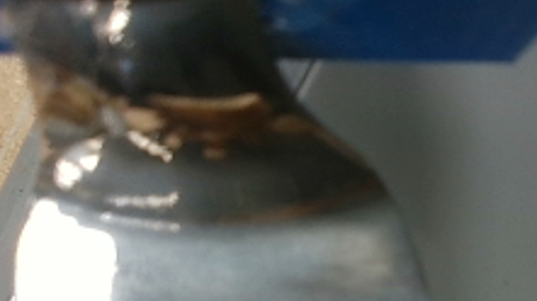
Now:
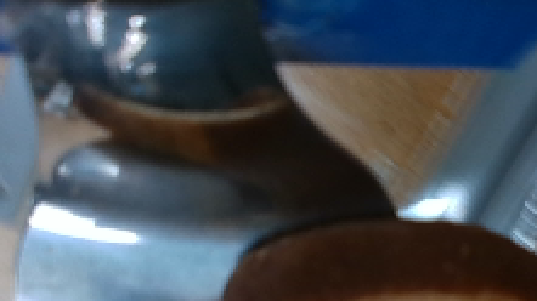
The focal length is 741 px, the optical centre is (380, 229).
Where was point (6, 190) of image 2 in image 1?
out of view
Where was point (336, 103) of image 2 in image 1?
out of view
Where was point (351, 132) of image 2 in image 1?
out of view
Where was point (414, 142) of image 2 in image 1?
out of view
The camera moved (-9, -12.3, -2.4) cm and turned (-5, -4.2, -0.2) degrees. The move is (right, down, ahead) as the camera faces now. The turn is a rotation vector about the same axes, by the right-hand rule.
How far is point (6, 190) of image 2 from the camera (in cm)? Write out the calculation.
In image 1: out of view, so can't triangulate
Depth ≈ 34.5 cm
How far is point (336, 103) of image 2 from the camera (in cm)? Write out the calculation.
In image 1: out of view, so can't triangulate
Depth ≈ 34.4 cm
